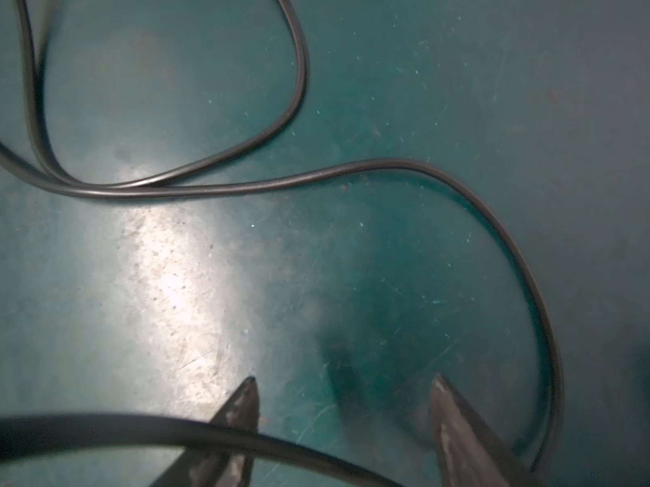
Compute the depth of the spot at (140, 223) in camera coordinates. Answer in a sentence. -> The distance from the camera to the spot at (140, 223) is 15.1 cm.
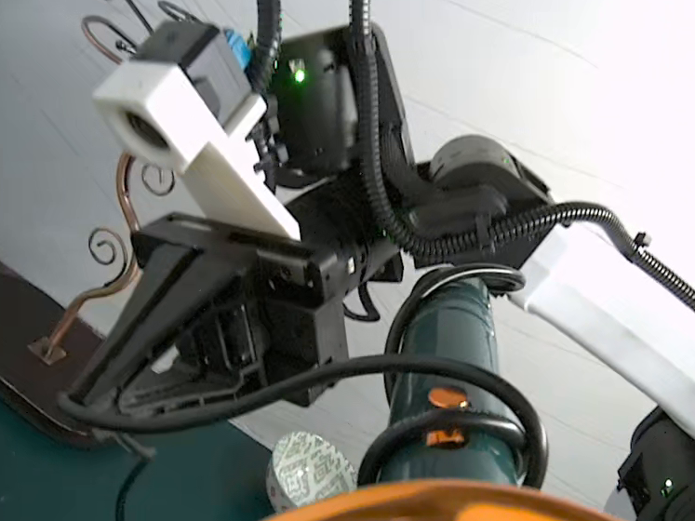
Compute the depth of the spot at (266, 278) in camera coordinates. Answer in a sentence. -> The distance from the camera to the spot at (266, 278) is 27.8 cm.
